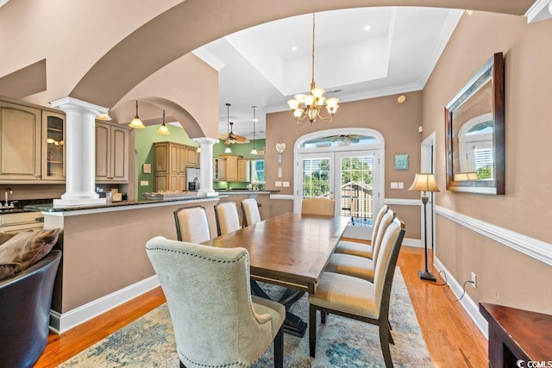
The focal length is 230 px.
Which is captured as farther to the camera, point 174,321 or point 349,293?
point 349,293

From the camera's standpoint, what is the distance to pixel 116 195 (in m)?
4.95

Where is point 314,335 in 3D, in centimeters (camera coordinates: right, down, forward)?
(26, 104, 154)

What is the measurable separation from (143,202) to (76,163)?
2.22 feet

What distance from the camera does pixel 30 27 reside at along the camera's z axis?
236 cm

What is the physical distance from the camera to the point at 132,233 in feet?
7.92

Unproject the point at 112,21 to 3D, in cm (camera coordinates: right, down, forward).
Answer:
(-133, -133, 183)

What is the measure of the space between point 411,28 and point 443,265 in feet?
9.67

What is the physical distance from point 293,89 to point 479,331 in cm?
431

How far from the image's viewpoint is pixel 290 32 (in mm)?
3654

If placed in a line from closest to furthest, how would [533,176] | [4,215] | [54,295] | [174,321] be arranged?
[174,321] < [533,176] < [54,295] < [4,215]

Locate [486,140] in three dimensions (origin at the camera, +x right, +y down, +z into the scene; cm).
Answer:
(170, -35, 182)

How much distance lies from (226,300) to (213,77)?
350 centimetres

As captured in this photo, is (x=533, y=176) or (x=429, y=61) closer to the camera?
(x=533, y=176)

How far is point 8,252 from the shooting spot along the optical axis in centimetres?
158

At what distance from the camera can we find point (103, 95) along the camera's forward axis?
7.07ft

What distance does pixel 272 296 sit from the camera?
7.76 feet

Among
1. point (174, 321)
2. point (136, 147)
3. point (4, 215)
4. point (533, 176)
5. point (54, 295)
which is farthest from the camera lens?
point (136, 147)

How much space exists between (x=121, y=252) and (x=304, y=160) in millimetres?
3900

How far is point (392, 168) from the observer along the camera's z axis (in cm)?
439

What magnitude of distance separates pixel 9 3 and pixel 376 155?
566 cm

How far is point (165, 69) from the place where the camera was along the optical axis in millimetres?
2850

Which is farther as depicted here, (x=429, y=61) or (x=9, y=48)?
(x=429, y=61)
